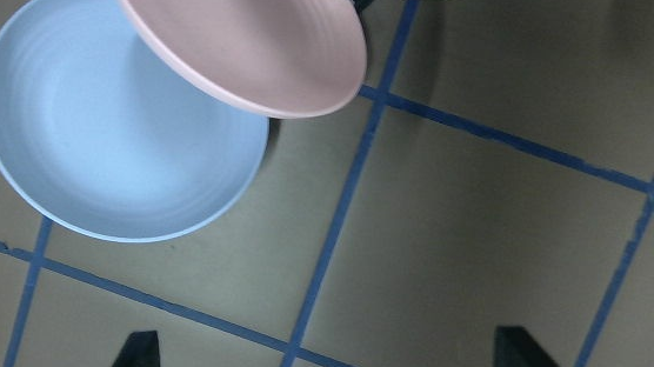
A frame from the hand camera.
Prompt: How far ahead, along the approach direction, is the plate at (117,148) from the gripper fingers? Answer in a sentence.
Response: The gripper's remaining advance to be level with the plate at (117,148) is 0.27 m.

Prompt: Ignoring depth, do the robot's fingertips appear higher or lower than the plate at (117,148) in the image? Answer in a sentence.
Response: In the image, the robot's fingertips appear lower than the plate at (117,148).

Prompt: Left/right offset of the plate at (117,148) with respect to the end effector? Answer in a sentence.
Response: Centering the tool tip on the plate at (117,148) calls for a sideways translation of 0.14 m left.

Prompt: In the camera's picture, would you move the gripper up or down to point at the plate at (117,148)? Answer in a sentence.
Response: Per the wrist feed, pointing the jaws at the plate at (117,148) needs a move up.

